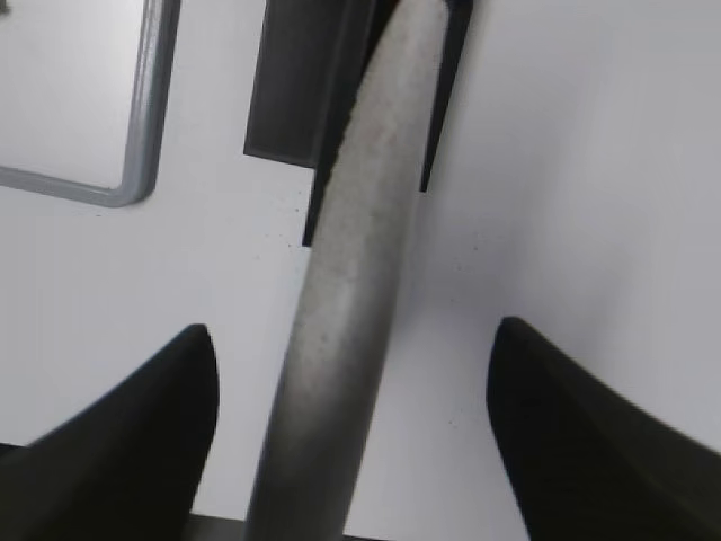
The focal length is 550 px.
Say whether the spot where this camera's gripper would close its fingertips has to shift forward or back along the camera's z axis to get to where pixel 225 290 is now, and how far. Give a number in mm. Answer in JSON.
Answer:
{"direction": "forward", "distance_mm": 126}

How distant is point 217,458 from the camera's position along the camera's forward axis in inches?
10.73

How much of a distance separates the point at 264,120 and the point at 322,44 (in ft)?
0.123

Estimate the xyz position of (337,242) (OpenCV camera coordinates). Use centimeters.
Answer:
(-0.4, -0.1, 9.6)

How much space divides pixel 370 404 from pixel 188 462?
0.035 meters

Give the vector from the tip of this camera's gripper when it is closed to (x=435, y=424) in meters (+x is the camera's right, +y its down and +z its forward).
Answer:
(0.037, 0.061, 0.154)

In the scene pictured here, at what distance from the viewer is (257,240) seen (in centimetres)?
24.2

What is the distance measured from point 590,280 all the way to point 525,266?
32mm

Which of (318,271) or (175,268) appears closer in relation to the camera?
(318,271)

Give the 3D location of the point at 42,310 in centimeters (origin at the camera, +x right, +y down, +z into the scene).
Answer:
(-14.1, 2.6, 24.5)

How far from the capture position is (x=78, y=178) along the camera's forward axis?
0.734 feet

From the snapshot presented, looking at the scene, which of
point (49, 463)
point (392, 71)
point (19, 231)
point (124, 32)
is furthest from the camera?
point (19, 231)

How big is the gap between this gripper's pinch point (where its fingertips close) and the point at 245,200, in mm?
134

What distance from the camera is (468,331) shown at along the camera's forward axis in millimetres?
261

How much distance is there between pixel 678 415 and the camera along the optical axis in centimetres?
28.2

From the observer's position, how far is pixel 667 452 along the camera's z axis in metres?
0.072

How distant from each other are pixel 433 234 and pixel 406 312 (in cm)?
3.9

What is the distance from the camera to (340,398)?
0.098 metres

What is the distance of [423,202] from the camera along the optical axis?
0.792 feet

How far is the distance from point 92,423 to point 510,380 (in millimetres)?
73

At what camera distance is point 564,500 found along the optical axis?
0.086 meters

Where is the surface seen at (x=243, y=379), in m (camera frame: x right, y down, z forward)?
(-0.056, 0.061, 0.261)

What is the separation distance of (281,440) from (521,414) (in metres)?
0.045

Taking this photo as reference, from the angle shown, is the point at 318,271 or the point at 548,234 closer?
the point at 318,271

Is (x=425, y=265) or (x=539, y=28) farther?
(x=425, y=265)

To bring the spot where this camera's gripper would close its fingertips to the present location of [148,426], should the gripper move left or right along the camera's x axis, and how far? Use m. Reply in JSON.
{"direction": "left", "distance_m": 0.031}

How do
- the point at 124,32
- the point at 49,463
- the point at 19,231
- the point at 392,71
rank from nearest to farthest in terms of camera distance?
the point at 49,463
the point at 392,71
the point at 124,32
the point at 19,231
